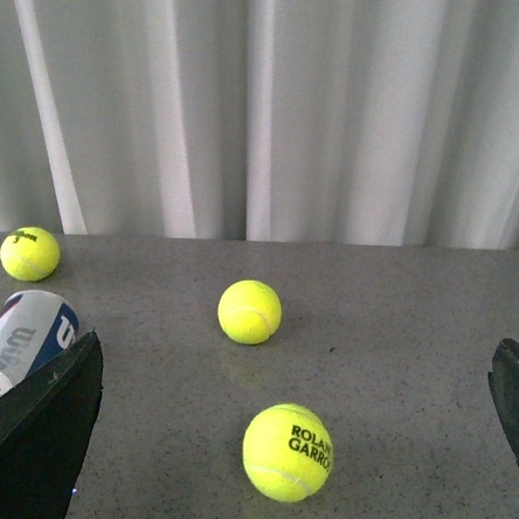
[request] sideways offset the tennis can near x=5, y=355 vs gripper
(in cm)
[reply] left by 21.5 cm
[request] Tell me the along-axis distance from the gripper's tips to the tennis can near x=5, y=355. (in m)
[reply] 0.213 m
